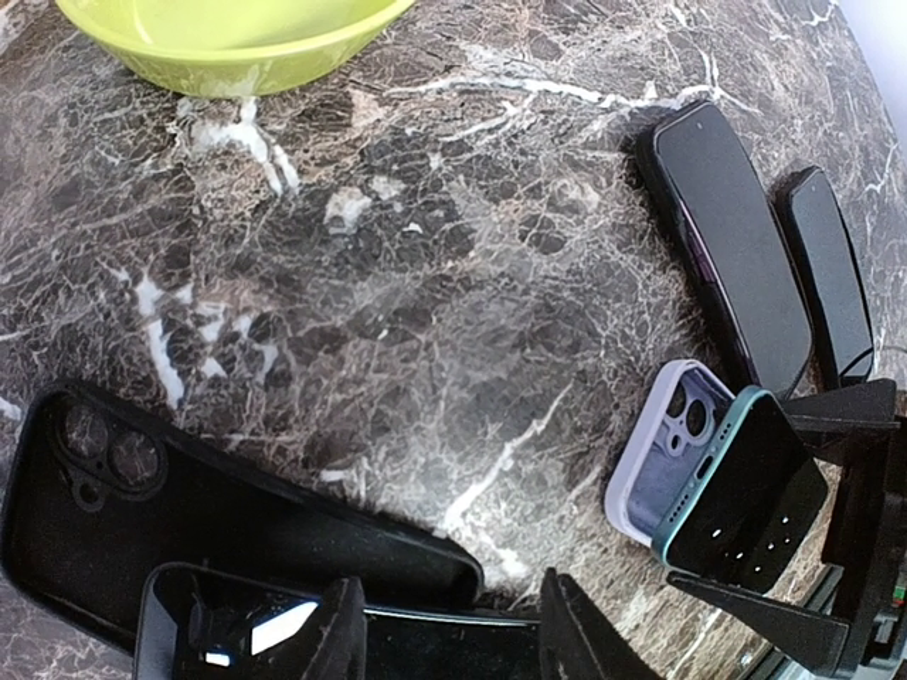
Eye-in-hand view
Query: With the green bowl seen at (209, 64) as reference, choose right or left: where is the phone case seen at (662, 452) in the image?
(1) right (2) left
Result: (1)
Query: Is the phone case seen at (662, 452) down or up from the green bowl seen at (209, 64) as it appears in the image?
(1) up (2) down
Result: (2)
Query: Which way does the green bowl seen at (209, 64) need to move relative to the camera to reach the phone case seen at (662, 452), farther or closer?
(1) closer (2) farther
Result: (2)
